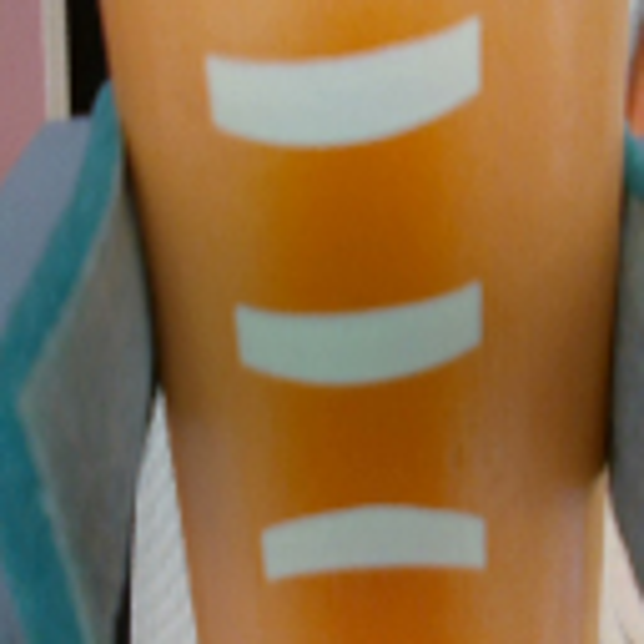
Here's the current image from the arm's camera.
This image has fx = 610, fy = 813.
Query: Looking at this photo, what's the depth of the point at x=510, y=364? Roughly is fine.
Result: Estimated at 68 mm.
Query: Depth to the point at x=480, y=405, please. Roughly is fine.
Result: Estimated at 68 mm.
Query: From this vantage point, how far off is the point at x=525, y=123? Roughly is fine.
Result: Depth: 61 mm.
